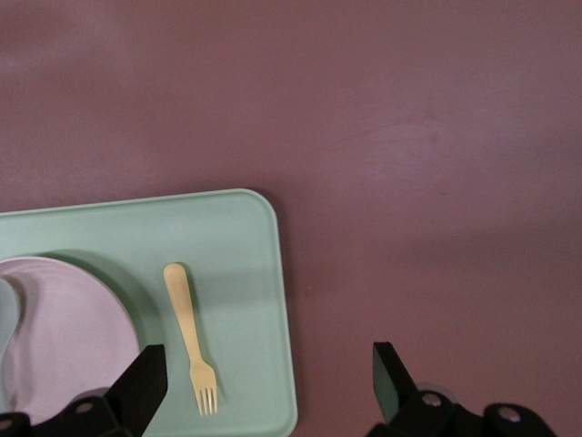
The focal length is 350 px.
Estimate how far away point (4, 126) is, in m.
0.335
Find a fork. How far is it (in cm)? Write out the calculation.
Pixel: (191, 338)
Edges: (172, 263), (212, 413)
Apparent span = sqrt((212 - 172)^2 + (413 - 263)^2) = 155 px
True span: about 16.4 cm
Depth = focal length * true span / apparent span = 350 * 16.4 / 155 = 37.0 cm
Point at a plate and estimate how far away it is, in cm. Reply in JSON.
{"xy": [73, 338], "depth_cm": 35.8}
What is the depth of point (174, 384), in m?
0.362
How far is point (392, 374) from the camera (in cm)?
12.0
